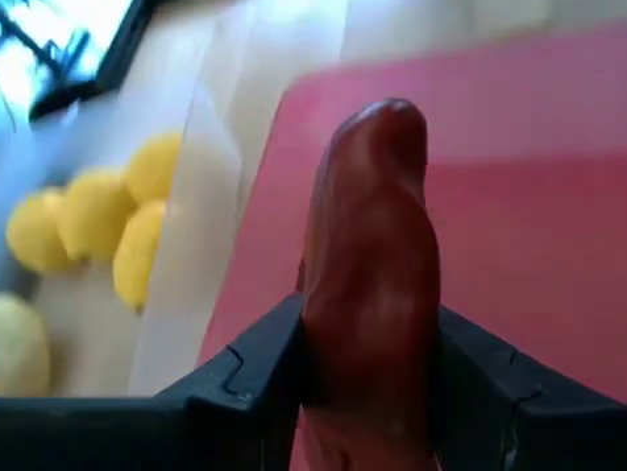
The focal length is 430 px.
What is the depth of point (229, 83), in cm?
35.6
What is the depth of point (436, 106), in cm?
22.3
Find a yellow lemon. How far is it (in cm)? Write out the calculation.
Position in the image: (99, 205)
Opposite edges: (73, 258), (112, 173)
Span in pixels = √((112 − 73)² + (258 − 173)²) = 94 px
Actual span ≈ 6.2 cm
Distance from the camera = focal length × actual span / span in pixels = 430 × 6.2 / 94 = 28.4 cm
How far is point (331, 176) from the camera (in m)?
0.088
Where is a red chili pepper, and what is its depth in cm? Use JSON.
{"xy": [368, 285], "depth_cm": 8.3}
